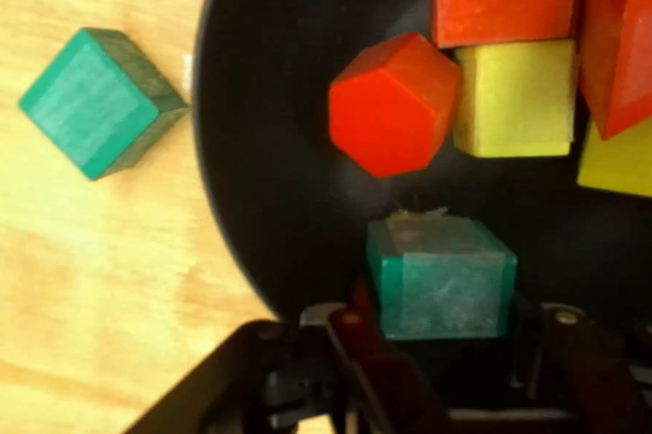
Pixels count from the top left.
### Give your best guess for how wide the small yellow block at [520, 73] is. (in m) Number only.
0.033

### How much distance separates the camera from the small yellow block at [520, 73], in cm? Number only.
15.8

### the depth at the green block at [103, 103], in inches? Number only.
7.3

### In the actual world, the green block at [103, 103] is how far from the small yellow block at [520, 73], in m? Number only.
0.138

